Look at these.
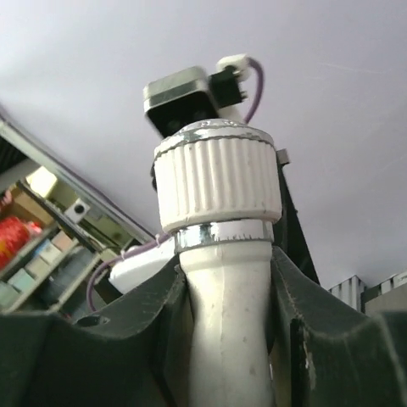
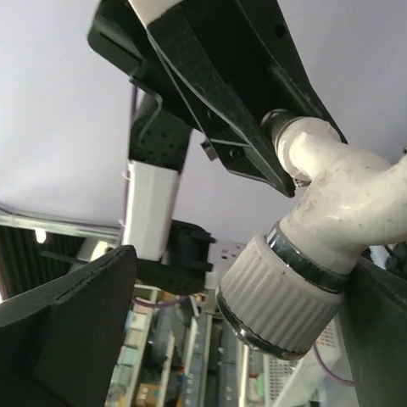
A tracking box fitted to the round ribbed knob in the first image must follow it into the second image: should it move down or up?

down

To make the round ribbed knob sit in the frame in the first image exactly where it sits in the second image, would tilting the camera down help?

no

